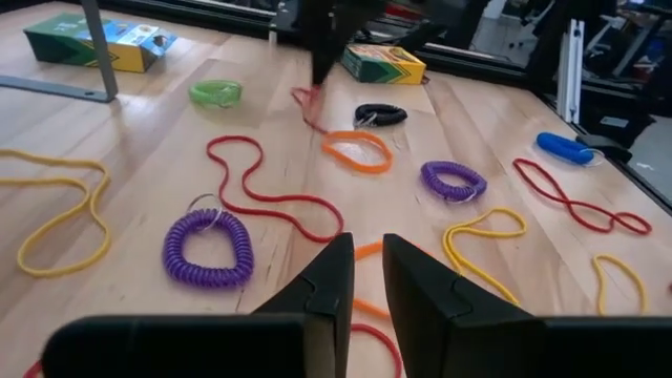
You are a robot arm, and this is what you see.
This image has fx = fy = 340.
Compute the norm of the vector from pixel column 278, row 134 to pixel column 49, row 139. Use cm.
approximately 16.3 centimeters
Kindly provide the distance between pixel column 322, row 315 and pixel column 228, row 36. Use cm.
approximately 51.9 centimeters
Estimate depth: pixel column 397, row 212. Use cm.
approximately 24.2 centimeters
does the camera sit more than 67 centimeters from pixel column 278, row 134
no
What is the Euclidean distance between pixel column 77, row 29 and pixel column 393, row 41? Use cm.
approximately 39.3 centimeters
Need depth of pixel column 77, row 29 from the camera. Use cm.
approximately 33.2 centimeters
